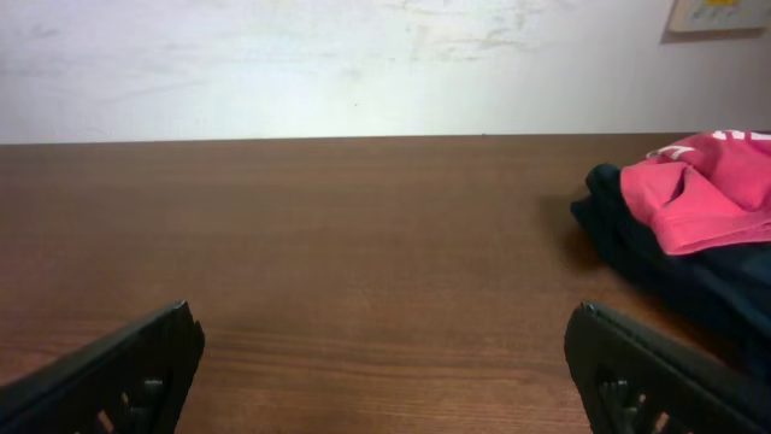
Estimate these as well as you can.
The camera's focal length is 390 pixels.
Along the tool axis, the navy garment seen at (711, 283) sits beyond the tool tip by 0.15 m.
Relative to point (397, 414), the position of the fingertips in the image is higher.
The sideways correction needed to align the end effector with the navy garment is 0.23 m right.
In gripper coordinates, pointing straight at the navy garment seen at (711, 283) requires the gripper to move down.
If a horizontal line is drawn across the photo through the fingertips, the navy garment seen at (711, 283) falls above it.
